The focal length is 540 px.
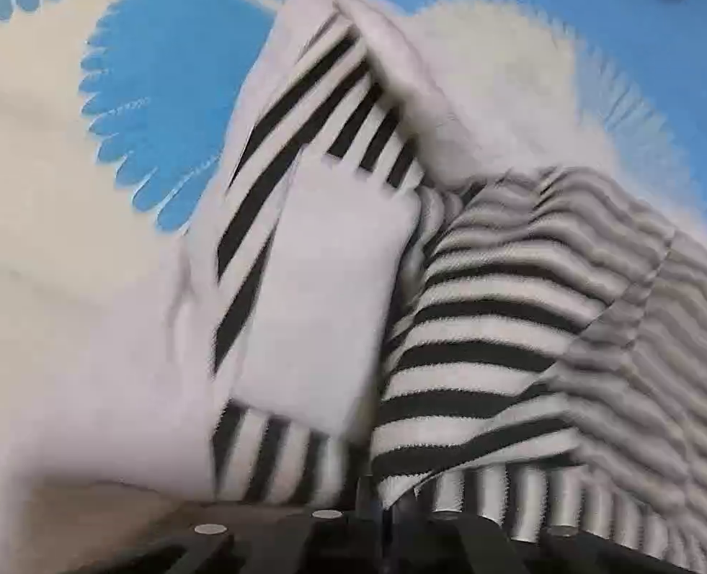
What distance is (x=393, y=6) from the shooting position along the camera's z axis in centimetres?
32.2

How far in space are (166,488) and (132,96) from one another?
184mm

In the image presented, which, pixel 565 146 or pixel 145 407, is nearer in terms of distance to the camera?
pixel 145 407

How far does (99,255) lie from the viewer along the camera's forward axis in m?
0.21

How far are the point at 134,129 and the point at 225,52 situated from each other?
0.07 metres

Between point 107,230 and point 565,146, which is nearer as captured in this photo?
point 107,230

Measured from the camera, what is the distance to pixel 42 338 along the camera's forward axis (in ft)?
0.62

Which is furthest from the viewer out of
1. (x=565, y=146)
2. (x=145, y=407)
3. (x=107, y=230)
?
(x=565, y=146)

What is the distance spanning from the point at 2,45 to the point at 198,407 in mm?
231

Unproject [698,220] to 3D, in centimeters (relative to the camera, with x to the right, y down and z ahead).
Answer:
(27.2, -6.2, 36.3)

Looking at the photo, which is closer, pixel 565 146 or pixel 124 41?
pixel 124 41

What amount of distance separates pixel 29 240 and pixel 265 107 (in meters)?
0.12

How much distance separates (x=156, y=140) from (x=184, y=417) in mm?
132

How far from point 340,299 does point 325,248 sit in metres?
0.02

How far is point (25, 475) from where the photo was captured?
0.516 ft

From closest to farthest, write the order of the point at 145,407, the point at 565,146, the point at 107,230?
the point at 145,407
the point at 107,230
the point at 565,146

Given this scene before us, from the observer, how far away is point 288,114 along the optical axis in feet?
0.80

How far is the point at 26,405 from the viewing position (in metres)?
0.18

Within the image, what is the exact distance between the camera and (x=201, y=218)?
21.5 centimetres

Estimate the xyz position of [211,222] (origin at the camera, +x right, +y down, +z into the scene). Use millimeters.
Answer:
(-58, -27, 214)

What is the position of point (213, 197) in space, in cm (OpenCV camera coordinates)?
(-5.9, -3.8, 21.9)

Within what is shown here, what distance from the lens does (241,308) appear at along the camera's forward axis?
0.654 ft

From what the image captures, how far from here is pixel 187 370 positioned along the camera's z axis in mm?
188
